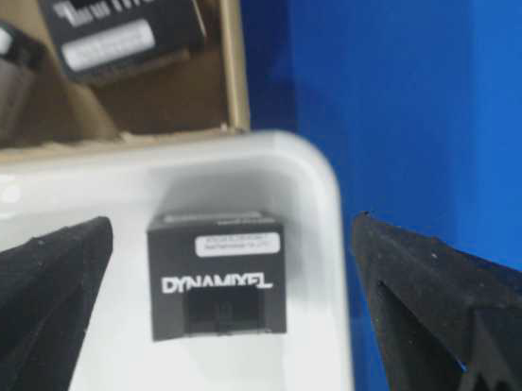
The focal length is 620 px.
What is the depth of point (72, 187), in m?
0.284
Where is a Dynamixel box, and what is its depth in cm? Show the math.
Location: (216, 264)
Edges: (150, 278), (283, 271)
Size in pixels = sqrt((283 - 150)^2 + (278 - 271)^2) = 133 px
True size: about 5.6 cm
Depth = focal length * true size / size in pixels = 620 * 5.6 / 133 = 26.1 cm
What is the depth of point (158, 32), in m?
0.240
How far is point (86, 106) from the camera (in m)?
0.295
